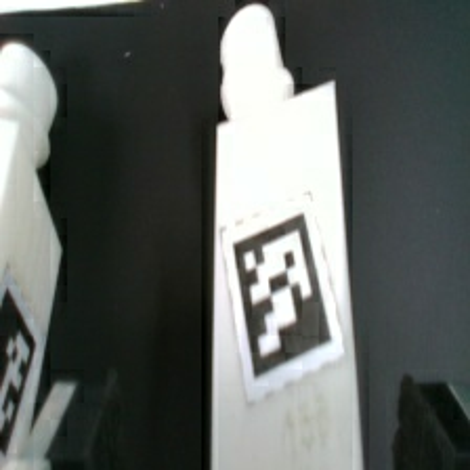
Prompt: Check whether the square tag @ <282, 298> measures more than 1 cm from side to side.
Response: yes

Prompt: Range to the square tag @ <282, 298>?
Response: The camera is 8.2 cm from the square tag @ <282, 298>.

